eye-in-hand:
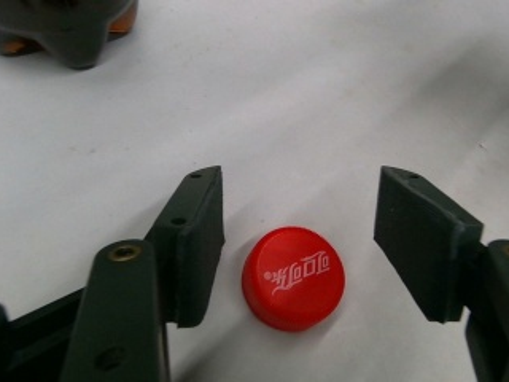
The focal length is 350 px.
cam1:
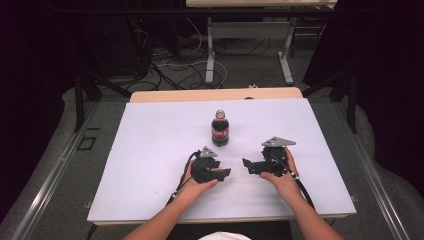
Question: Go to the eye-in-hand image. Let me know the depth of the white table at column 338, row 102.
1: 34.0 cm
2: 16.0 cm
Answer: 2

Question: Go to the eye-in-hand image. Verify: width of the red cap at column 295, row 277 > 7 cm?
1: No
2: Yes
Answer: 1

